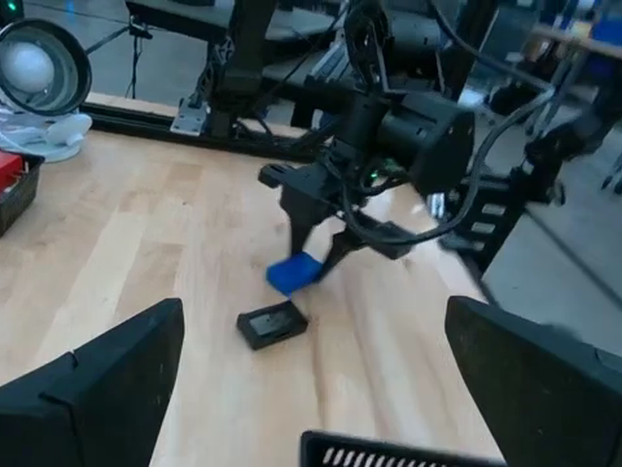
Am I right that point column 0, row 77 is closer to the camera than point column 136, row 413, or not? Write 1 for yes and 0 for no.
0
Guess how far point column 255, row 270 is from the lens.
0.472 m.
Measure how far point column 566, row 419 and point column 153, row 400 are from each other.
0.076 m
Which of these is closer to the viewer: point column 557, row 119 or point column 566, row 419?
Point column 566, row 419 is the nearer one.
I want to know how far point column 610, row 374 is from the camera.
Somewhere near 0.069 m.
